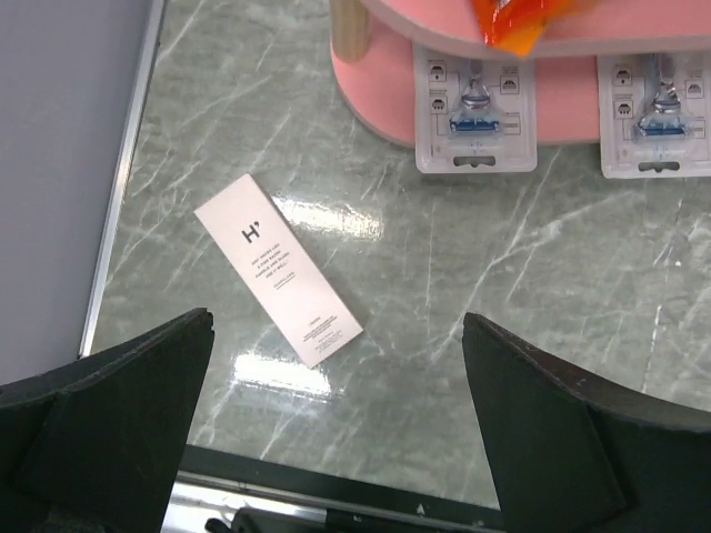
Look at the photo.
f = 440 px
How far from the camera would you say the spot at pixel (640, 219) is?
[A] 15.8 in
[B] 10.6 in
[C] 23.4 in

A

What distance is the spot at pixel (130, 350) from the camera at?
[A] 4.0 in
[B] 8.0 in
[C] 15.8 in
[D] 31.3 in

A

Distance from the spot at pixel (640, 219) to the spot at pixel (130, 350)?
[A] 10.9 in
[B] 17.4 in

B

Depth comparison between the spot at pixel (67, 484) and the spot at pixel (454, 495): which is farther?
[A] the spot at pixel (454, 495)
[B] the spot at pixel (67, 484)

A

What depth would a depth sensor at the camera report for the spot at pixel (277, 278)?
[A] 14.3 in
[B] 27.7 in

A

Compute the norm of the vector from the spot at pixel (277, 278) to the spot at pixel (454, 495).
[A] 16.3 in
[B] 10.1 in

B

Which would the camera see as farther away: the spot at pixel (662, 76) or the spot at pixel (110, 372)?
[A] the spot at pixel (110, 372)
[B] the spot at pixel (662, 76)

B

